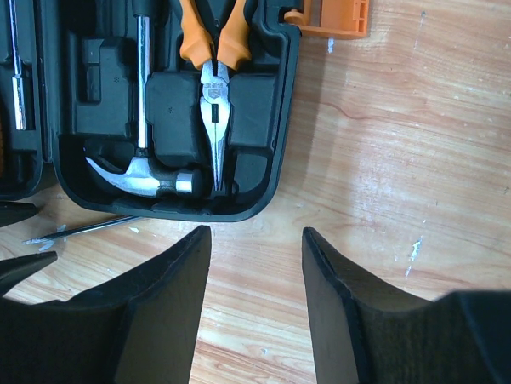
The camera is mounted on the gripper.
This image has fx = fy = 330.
> Would a leftward sideways sweep of the gripper, in the camera's view, be the direction that could clip the hammer seen at <144, 179>? Answer in JSON.
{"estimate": "yes"}
> If I put my fingers on the right side of the hammer seen at <144, 179>, from the camera's view, are they between the hammer seen at <144, 179> and the orange-handled pliers seen at <233, 49>? Answer in JSON.
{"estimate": "yes"}
